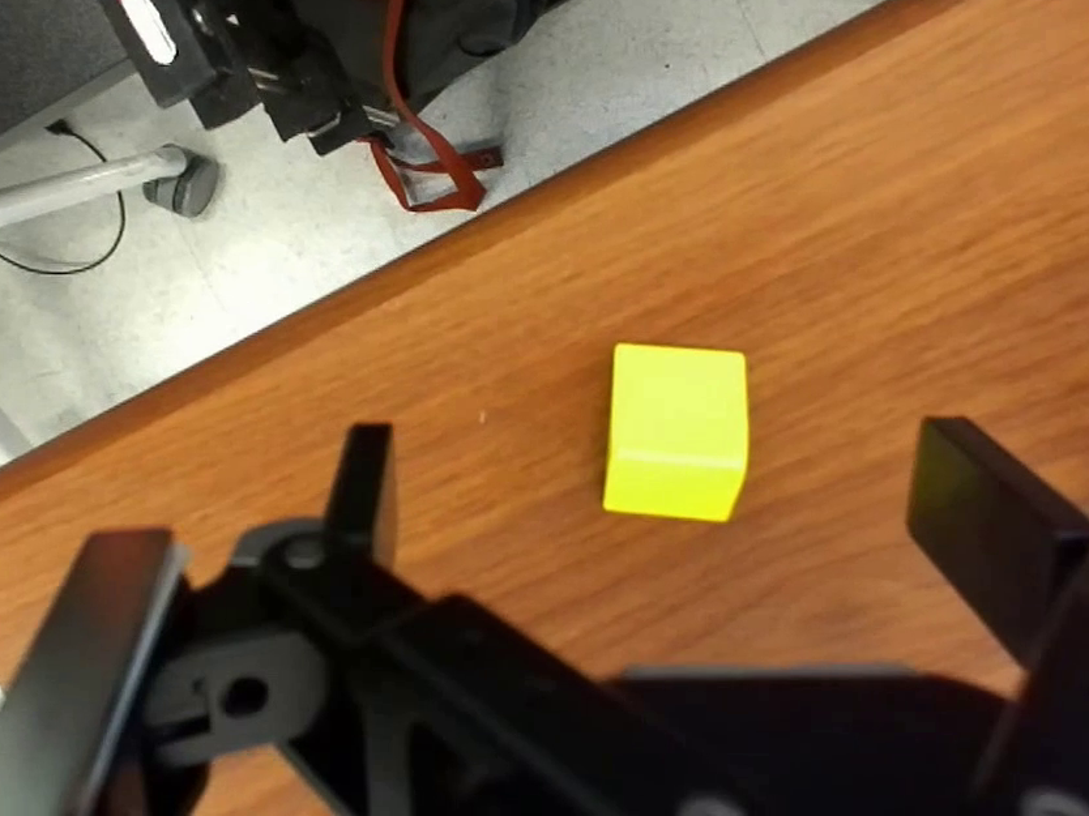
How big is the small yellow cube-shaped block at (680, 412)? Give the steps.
Actual size ≈ 3.9 cm
Opposite edges: (672, 518), (685, 348)
Apparent size = √((685 − 672)² + (518 − 348)²) = 170 px
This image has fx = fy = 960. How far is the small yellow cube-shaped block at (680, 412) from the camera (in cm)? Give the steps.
Depth = focal length × actual size ÷ apparent size = 960 × 3.9 ÷ 170 = 22.0 cm
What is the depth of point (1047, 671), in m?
0.09
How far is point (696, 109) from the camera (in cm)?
21.8
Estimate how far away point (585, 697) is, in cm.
8.3
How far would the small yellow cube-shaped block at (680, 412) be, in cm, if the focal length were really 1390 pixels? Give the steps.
Depth = focal length × actual size ÷ apparent size = 1390 × 3.9 ÷ 170 = 31.9 cm
